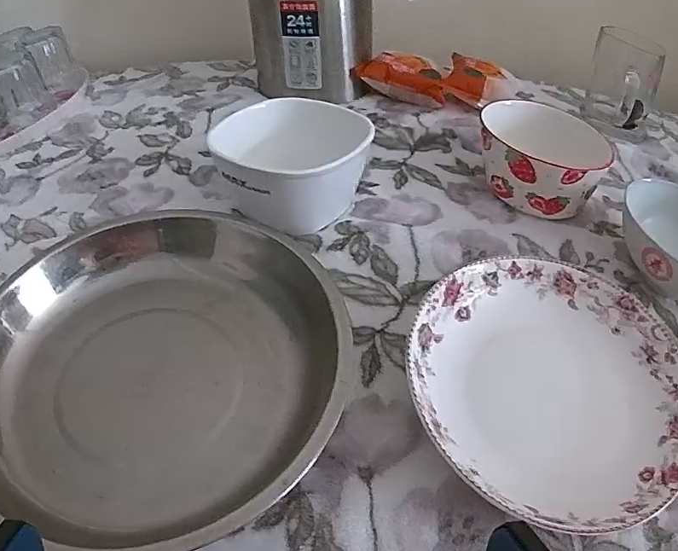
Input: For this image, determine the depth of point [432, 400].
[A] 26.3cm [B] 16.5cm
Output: [A]
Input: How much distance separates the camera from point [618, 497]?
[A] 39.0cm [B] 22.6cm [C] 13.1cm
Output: [B]
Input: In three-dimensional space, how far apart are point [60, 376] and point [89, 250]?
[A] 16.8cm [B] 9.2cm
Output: [B]
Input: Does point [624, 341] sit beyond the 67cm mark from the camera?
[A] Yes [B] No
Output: [B]
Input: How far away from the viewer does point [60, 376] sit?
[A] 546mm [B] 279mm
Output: [B]
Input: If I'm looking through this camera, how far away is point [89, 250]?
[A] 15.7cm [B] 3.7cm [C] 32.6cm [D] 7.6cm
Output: [C]
